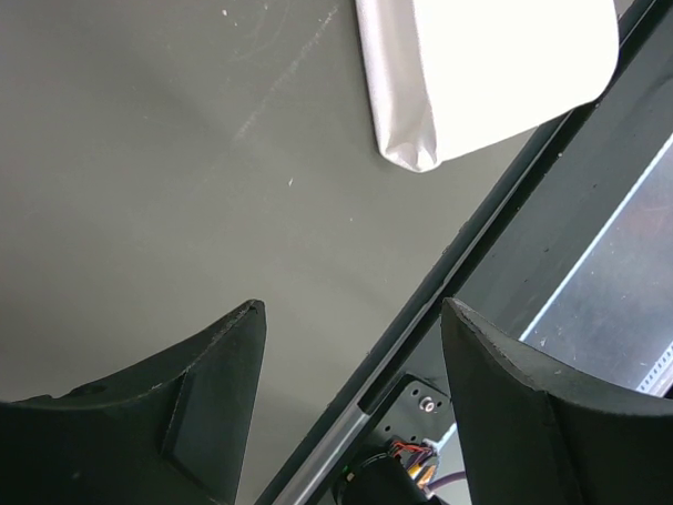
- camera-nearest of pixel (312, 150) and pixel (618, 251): Pixel (312, 150)
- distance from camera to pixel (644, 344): 58.3 centimetres
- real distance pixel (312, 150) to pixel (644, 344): 58.1 centimetres
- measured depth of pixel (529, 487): 7.4 centimetres
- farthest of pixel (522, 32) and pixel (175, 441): Pixel (522, 32)
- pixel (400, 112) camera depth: 25.7 centimetres
